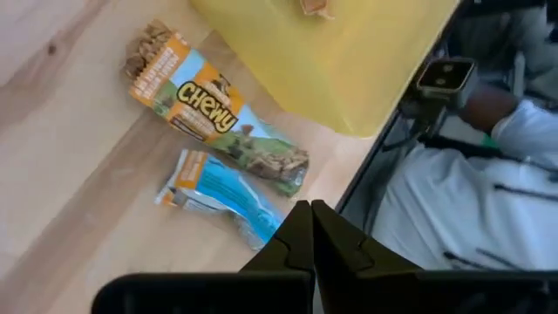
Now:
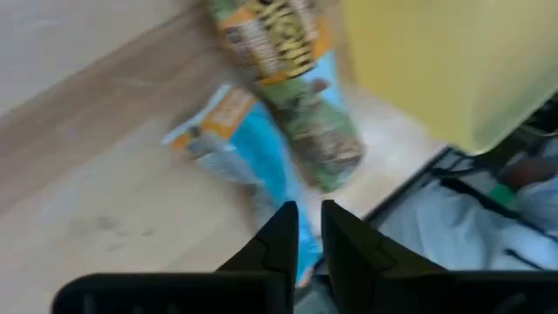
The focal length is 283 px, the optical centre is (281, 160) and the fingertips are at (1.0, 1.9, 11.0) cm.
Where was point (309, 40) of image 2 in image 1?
[227, 105]
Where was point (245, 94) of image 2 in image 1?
[199, 152]
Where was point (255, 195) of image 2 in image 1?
[234, 217]
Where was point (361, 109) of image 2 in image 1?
[294, 128]
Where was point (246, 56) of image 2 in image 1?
[189, 130]
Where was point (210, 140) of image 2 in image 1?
[183, 193]
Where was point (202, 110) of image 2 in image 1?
[174, 173]
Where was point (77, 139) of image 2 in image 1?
[98, 221]
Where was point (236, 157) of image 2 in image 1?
[206, 197]
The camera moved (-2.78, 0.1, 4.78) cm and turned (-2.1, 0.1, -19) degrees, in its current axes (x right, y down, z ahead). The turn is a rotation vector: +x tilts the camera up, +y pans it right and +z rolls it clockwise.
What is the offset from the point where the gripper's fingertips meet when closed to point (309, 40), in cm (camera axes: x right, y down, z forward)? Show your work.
Same point in image 1: (227, 105)
Lens distortion: small
With the camera's turn undone = (227, 105) rotated by (2.1, -0.1, 19) degrees = (249, 79)
Shift in x = 249 - 309 = -60 px
Pixels from centre = 249 - 281 = -32 px
Depth = (focal length * move right - pixels from centre * move ahead) / shift = (283 * (-2.78) - (-32) * 4.78) / (-60) = (-786.74 - (-152.96)) / (-60) = -633.78 / (-60) = 10.6 cm
Right of the camera = (x - centre x) * depth / focal length = (309 - 281) * 10.6 / 283 = 1.0 cm
Down from the camera = (y - centre y) * depth / focal length = (40 - 160) * 10.6 / 283 = -4.5 cm
From the fingertips = (right, down, depth) - fingertips = (1.0, -4.5, 10.6) - (1.0, 1.9, 11.0) = (0.0, -6.4, -0.4) cm
Would the fingertips close on that exact spot? no
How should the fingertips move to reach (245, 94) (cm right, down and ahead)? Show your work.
Same point in image 1: (199, 152)
Lens distortion: small
With the camera's turn undone = (199, 152) rotated by (2.1, -0.1, 19) degrees = (207, 115)
Shift in x = 207 - 245 = -38 px
Pixels from centre = 207 - 281 = -74 px
Depth = (focal length * move right - pixels from centre * move ahead) / shift = (283 * (-2.78) - (-74) * 4.78) / (-38) = (-786.74 - (-353.72)) / (-38) = -433.02 / (-38) = 11.4 cm
Right of the camera = (x - centre x) * depth / focal length = (245 - 281) * 11.4 / 283 = -1.5 cm
Down from the camera = (y - centre y) * depth / focal length = (94 - 160) * 11.4 / 283 = -2.7 cm
From the fingertips = (right, down, depth) - fingertips = (-1.5, -2.7, 11.4) - (1.0, 1.9, 11.0) = (-2.5, -4.6, 0.4) cm
Would the fingertips close on that exact spot? no
